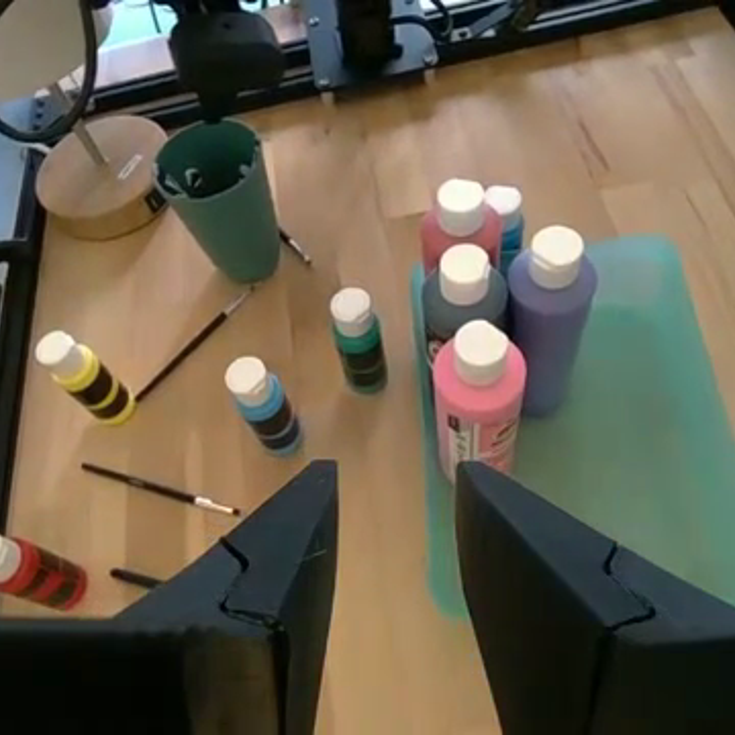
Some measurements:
### If the end effector travels 0.1 m straight along where it's pointed, does it stop short of the green tray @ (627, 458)? Return a boolean.
true

### Lateral shift needed to align the end effector with the green tray in meters?
0.193 m to the right or so.

